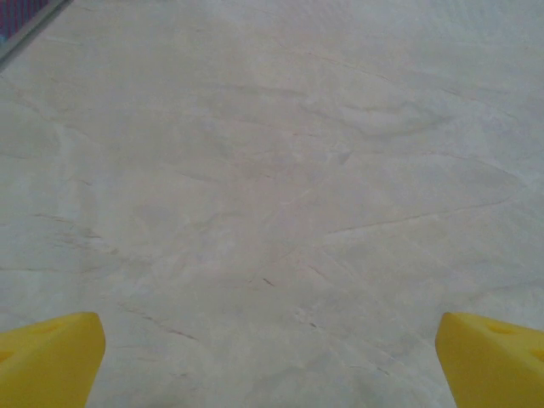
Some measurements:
Could you estimate how far the spot at (406, 80) is from the camera?
24.0 cm
Quick one: depth of the spot at (325, 220)?
17.2 cm
Along the viewing direction, how far away is the spot at (202, 118)?
21.7 cm
Tell which is farther away: the spot at (189, 126) or the spot at (327, 363).
The spot at (189, 126)
Quick one: the spot at (412, 291) nearer the lens than the spot at (208, 43)? Reply YES or NO.
YES
What's the straight distance from the spot at (202, 118) over to the spot at (412, 291)?
15.9 cm
How distant is the spot at (325, 220) from the spot at (208, 43)?
18.5 cm
